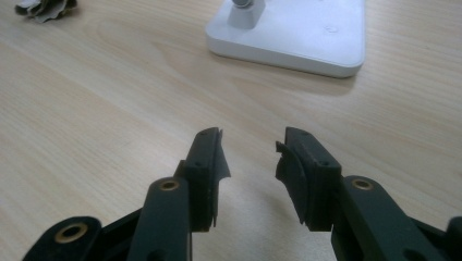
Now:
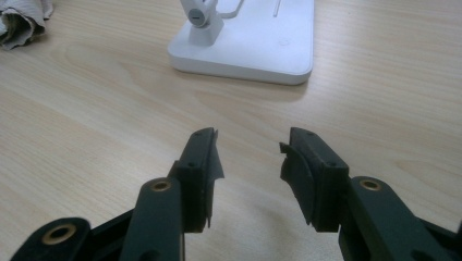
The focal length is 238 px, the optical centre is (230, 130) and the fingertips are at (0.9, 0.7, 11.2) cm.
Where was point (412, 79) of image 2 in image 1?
out of view
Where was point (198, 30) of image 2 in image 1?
[240, 11]
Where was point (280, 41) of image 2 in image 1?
[327, 28]
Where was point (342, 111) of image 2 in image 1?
[394, 110]
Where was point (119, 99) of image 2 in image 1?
[153, 81]
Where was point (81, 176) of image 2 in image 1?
[114, 161]
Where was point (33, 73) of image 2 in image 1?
[65, 48]
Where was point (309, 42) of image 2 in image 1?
[360, 31]
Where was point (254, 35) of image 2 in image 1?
[298, 19]
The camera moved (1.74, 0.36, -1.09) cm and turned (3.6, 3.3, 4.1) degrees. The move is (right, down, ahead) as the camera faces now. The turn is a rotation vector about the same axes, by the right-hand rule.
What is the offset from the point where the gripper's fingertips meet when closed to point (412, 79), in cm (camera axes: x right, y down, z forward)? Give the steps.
Same point in image 1: out of view, so can't triangulate
Estimated depth ≈ 19.4 cm
Right of the camera ≈ 15.0 cm
Down from the camera ≈ -4.2 cm
From the fingertips = (right, down, depth) − fingertips = (15.0, -4.2, 19.4) − (0.9, 0.7, 11.2) = (14.1, -4.9, 8.2) cm
Between the fingers? no
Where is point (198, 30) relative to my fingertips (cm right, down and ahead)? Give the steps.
Same point in image 1: (240, 11)
Lens distortion: small
Corrected for the turn = (240, 11) rotated by (-3.6, -3.3, -4.1) degrees = (218, 29)
Disparity in x = 218 − 198 = 20 px
Pixels from centre = 218 − 230 = -12 px
Depth = (focal length × move right − pixels from centre × move ahead) ÷ disparity = (238 × 1.74 − (-12) × (-1.09)) ÷ 20 = (414.12 − 13.08) ÷ 20 = 401.04 ÷ 20 = 20.1 cm
Right of the camera = (x − centre x) × depth ÷ focal length = (198 − 230) × 20.1 ÷ 238 = -2.7 cm
Down from the camera = (y − centre y) × depth ÷ focal length = (30 − 130) × 20.1 ÷ 238 = -8.4 cm
From the fingertips = (right, down, depth) − fingertips = (-2.7, -8.4, 20.1) − (0.9, 0.7, 11.2) = (-3.6, -9.1, 8.9) cm
Between the fingers? no
